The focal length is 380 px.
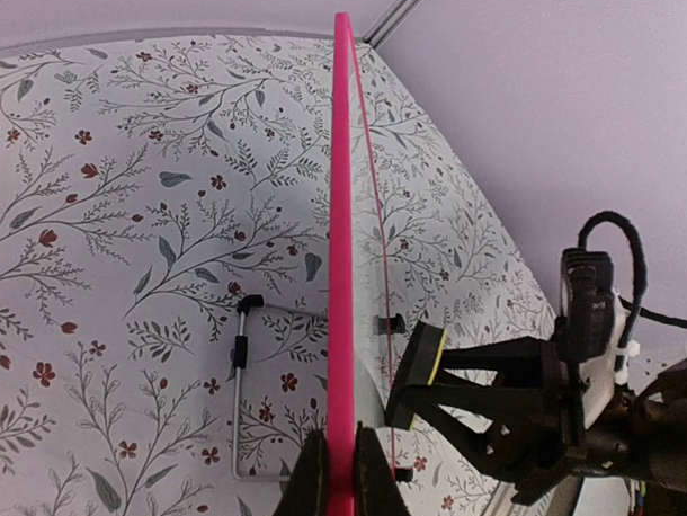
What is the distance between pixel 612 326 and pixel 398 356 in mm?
267

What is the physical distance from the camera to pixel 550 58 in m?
0.56

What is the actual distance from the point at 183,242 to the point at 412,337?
209mm

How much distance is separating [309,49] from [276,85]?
14.7 centimetres

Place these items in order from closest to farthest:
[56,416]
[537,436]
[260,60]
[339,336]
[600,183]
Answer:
[339,336] < [537,436] < [56,416] < [260,60] < [600,183]

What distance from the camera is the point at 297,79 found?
0.51 meters

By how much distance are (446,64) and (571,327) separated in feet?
2.24

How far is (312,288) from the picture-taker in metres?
0.37

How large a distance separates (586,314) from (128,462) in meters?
0.29

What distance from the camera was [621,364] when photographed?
0.484 ft

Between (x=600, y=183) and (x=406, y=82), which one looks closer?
(x=600, y=183)

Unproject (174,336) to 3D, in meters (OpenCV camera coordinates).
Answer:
(-0.131, 0.061, 0.274)

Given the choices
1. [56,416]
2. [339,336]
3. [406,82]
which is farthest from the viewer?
[406,82]

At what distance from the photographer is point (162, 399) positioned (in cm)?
24.7

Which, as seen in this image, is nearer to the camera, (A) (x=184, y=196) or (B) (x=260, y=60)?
(A) (x=184, y=196)

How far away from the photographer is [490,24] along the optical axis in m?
0.60

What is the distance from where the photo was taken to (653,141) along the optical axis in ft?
1.61

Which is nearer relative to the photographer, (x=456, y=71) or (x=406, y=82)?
(x=456, y=71)

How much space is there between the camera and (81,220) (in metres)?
0.26

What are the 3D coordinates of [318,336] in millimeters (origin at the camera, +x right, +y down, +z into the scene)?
(-23, 73, 351)

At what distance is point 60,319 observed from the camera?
8.82 inches

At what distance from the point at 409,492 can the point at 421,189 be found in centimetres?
41.1

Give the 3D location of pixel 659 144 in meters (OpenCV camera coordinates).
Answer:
(0.545, -0.190, 0.486)
